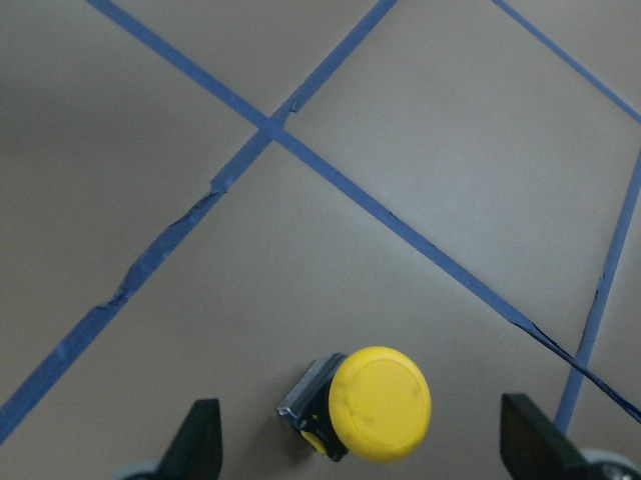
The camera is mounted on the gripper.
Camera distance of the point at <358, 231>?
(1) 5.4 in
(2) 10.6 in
2
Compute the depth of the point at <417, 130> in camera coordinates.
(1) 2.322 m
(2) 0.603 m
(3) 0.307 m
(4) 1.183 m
3
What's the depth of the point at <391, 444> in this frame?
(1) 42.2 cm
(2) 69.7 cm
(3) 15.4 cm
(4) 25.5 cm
3
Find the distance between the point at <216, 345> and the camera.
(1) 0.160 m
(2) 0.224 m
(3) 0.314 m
2
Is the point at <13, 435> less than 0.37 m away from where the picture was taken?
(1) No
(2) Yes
2
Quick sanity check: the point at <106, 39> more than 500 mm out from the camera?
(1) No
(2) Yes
1
